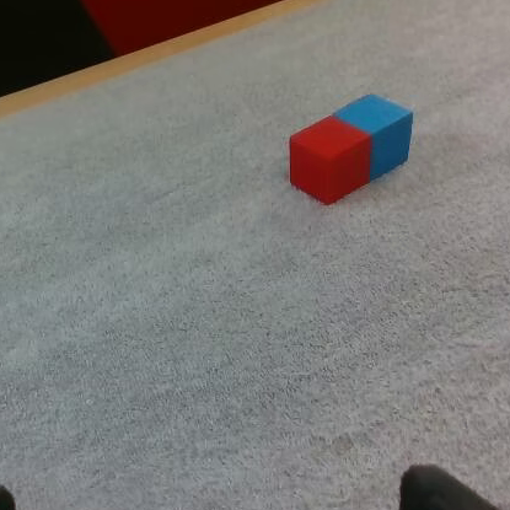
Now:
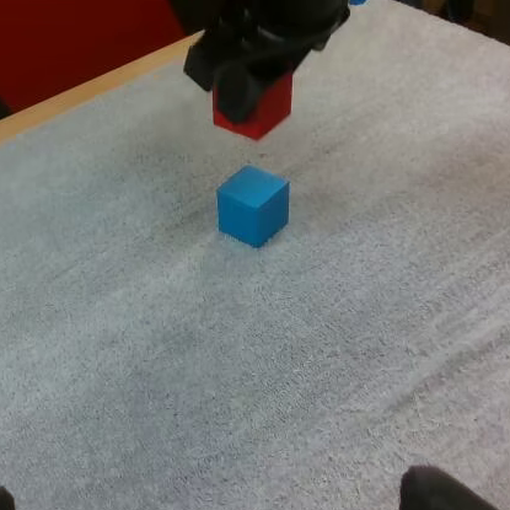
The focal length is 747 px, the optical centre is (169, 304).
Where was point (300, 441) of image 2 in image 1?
[404, 370]
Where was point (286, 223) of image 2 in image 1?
[406, 160]
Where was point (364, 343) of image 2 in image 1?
[486, 280]
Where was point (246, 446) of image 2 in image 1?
[342, 370]
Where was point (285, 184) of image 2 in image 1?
[408, 115]
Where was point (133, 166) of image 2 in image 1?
[247, 102]
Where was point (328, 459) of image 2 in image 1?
[435, 390]
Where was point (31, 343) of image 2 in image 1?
[124, 256]
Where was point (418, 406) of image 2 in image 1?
out of view
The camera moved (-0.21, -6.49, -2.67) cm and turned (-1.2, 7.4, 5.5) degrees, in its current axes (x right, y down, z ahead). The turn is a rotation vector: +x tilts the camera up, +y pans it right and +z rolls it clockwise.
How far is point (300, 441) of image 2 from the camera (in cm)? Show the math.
Same point in image 1: (404, 370)
Lens distortion: small
With the camera's turn undone = (404, 370) rotated by (1.2, -7.4, -5.5) degrees = (306, 335)
Shift in y = 335 − 441 = -106 px
Pixels from centre = 335 − 304 = 31 px
Depth = (focal length × move down − pixels from centre × move ahead) / shift = (747 × (-6.49) − 31 × (-2.67)) / (-106) = (-4848.03 − (-82.77)) / (-106) = -4765.26 / (-106) = 45.0 cm
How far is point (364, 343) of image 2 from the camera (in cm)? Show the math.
Same point in image 1: (486, 280)
Lens distortion: small
With the camera's turn undone = (486, 280) rotated by (1.2, -7.4, -5.5) degrees = (374, 241)
Shift in y = 241 − 343 = -102 px
Pixels from centre = 241 − 304 = -63 px
Depth = (focal length × move down − pixels from centre × move ahead) / shift = (747 × (-6.49) − (-63) × (-2.67)) / (-102) = (-4848.03 − 168.21) / (-102) = -5016.24 / (-102) = 49.2 cm
